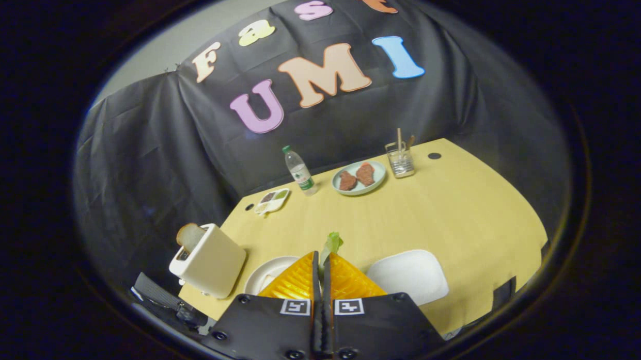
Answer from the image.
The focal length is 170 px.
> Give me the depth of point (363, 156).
Around 86.0 centimetres.
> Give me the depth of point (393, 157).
Around 56.5 centimetres.
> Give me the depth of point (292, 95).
Around 74.2 centimetres.
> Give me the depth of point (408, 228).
Around 35.5 centimetres.
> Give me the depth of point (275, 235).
Around 51.1 centimetres.
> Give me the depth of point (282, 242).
Around 47.3 centimetres.
